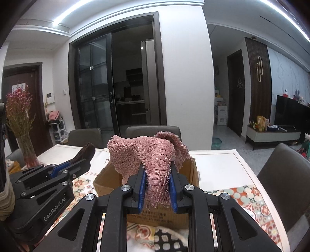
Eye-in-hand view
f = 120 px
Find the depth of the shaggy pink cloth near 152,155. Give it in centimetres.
Looks like 11.9 cm.
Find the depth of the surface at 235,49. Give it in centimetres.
Looks like 192.0 cm.
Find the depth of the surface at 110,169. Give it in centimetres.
Looks like 30.9 cm.
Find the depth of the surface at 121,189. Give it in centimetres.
Looks like 7.4 cm.
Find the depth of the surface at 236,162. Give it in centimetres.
Looks like 48.3 cm.
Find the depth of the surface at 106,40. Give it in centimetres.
Looks like 125.6 cm.
